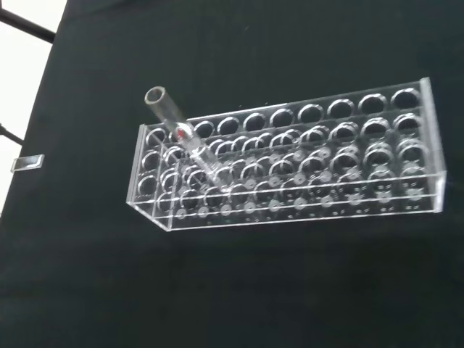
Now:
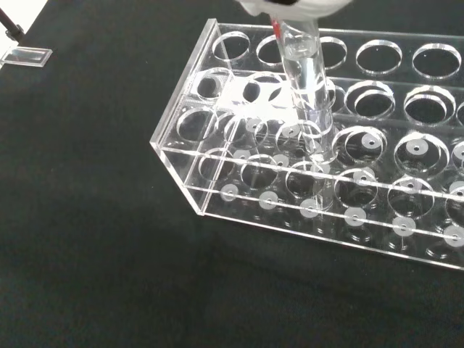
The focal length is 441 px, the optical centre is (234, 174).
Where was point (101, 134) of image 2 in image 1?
[95, 201]
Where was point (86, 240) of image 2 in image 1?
[106, 266]
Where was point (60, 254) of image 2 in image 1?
[93, 278]
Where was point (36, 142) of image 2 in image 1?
[55, 217]
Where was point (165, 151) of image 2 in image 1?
[137, 204]
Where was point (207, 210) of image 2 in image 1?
[172, 227]
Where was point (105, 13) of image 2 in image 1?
[72, 119]
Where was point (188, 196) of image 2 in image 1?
[158, 223]
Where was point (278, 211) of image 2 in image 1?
[210, 217]
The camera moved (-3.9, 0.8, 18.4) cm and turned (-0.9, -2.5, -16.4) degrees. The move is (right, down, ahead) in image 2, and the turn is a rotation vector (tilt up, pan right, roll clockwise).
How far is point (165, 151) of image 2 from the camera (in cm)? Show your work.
Same point in image 1: (137, 204)
Lens distortion: small
Without the rotation = (137, 204) rotated by (0.9, 2.5, 16.4) degrees = (153, 171)
Parallax in y = 171 − 151 = 20 px
Pixels from centre = 171 − 174 = -3 px
Depth = (focal length × move down − pixels from centre × move ahead) ÷ parallax = (441 × 0.8 − (-3) × 18.4) ÷ 20 = (352.8 − (-55.2)) ÷ 20 = 408 ÷ 20 = 20.4 cm
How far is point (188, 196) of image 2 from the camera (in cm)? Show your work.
Same point in image 1: (158, 223)
Lens distortion: small
Without the rotation = (158, 223) rotated by (0.9, 2.5, 16.4) degrees = (168, 195)
Parallax in x = 168 − 188 = -20 px
Pixels from centre = 168 − 234 = -66 px
Depth = (focal length × move right − pixels from centre × move ahead) ÷ parallax = (441 × (-3.9) − (-66) × 18.4) ÷ (-20) = (-1719.9 − (-1214.4)) ÷ (-20) = -505.5 ÷ (-20) = 25.3 cm
